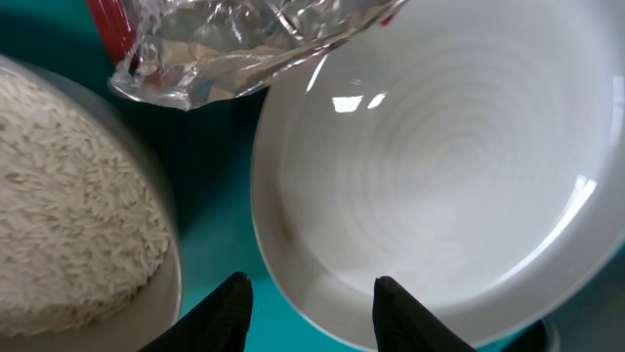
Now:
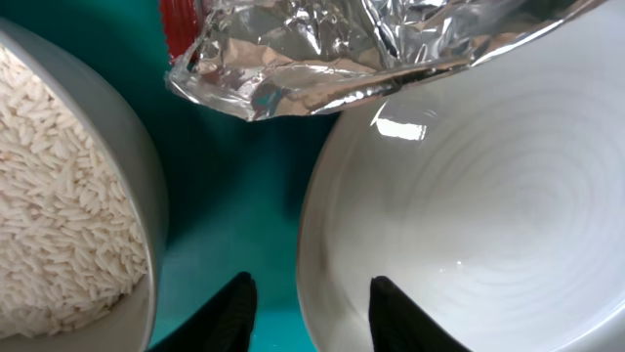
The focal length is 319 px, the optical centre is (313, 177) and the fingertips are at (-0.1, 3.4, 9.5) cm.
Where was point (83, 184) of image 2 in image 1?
[95, 196]
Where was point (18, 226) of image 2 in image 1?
[40, 237]
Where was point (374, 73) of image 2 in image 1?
[283, 54]
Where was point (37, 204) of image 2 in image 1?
[55, 217]
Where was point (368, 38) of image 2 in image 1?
[276, 25]
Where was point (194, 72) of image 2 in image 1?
[138, 75]
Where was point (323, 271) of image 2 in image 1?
[289, 241]
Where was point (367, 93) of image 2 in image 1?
[280, 72]
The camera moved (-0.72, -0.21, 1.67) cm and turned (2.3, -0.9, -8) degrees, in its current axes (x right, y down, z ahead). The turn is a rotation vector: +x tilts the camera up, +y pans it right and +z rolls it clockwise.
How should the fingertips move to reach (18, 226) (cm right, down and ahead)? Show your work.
Match in image 1: (40, 237)
Lens distortion: small
With the camera's turn undone = (40, 237) rotated by (-2.3, 0.9, 8) degrees = (40, 211)
Disparity in x = 40 − 18 = 22 px
Pixels from centre = 40 − 313 = -273 px
Depth = (focal length × move right − pixels from centre × move ahead) ÷ disparity = (319 × (-0.72) − (-273) × 1.67) ÷ 22 = (-229.68 − (-455.91)) ÷ 22 = 226.23 ÷ 22 = 10.3 cm
Right of the camera ≈ -9.7 cm
Down from the camera ≈ 1.6 cm
From the fingertips = (right, down, depth) − fingertips = (-9.7, 1.6, 10.3) − (-0.1, 3.4, 9.5) = (-9.6, -1.8, 0.8) cm
Would the fingertips close on that exact spot? no
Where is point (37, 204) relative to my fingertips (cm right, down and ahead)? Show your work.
Match in image 1: (55, 217)
Lens distortion: small
With the camera's turn undone = (55, 217) rotated by (-2.3, 0.9, 8) degrees = (58, 194)
Disparity in x = 58 − 37 = 21 px
Pixels from centre = 58 − 313 = -255 px
Depth = (focal length × move right − pixels from centre × move ahead) ÷ disparity = (319 × (-0.72) − (-255) × 1.67) ÷ 21 = (-229.68 − (-425.85)) ÷ 21 = 196.17 ÷ 21 = 9.3 cm
Right of the camera = (x − centre x) × depth ÷ focal length = (37 − 313) × 9.3 ÷ 319 = -8.0 cm
Down from the camera = (y − centre y) × depth ÷ focal length = (204 − 177) × 9.3 ÷ 319 = 0.8 cm
From the fingertips = (right, down, depth) − fingertips = (-8.0, 0.8, 9.3) − (-0.1, 3.4, 9.5) = (-7.9, -2.6, -0.2) cm
Would the fingertips close on that exact spot? no
